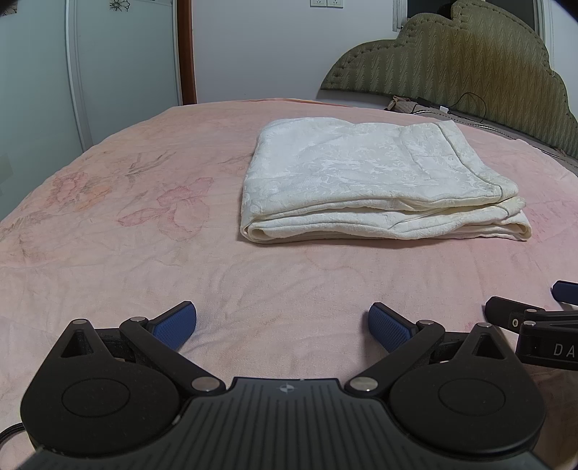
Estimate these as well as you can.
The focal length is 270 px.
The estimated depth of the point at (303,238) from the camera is 19.0 cm.
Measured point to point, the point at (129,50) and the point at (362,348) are 129.5 cm apart.
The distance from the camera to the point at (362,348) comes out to 12.8 cm.
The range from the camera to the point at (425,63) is 111.9 cm.
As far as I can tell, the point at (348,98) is 135.7 cm from the camera.
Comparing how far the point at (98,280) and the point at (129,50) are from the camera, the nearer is the point at (98,280).
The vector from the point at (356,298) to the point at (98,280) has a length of 16.8 cm.
